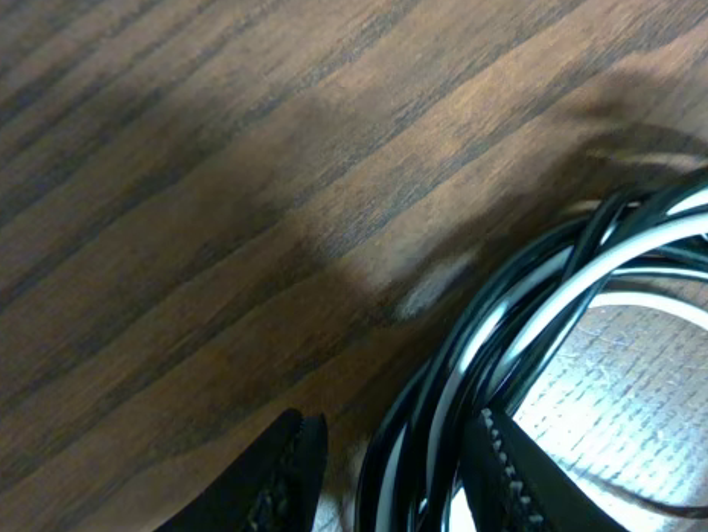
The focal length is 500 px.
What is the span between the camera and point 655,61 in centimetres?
10.9

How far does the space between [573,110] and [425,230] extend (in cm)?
4.4

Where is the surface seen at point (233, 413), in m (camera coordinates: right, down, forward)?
(-0.025, 0.031, 0.105)

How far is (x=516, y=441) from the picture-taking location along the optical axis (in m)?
0.08

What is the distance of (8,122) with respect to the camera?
97mm

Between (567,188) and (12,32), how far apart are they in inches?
4.53

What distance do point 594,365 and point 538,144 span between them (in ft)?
0.17

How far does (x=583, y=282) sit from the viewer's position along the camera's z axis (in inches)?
3.55

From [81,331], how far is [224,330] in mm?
27

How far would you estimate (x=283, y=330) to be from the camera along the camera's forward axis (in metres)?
0.10

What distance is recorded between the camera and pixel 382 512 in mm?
99

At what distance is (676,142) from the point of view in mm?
111

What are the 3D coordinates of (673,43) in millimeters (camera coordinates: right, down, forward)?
(75, -52, 110)

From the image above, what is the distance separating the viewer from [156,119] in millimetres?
99

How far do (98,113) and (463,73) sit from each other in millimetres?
74

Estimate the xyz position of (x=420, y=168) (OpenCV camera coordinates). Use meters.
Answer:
(0.015, -0.021, 0.105)

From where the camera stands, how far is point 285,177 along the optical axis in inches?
4.04
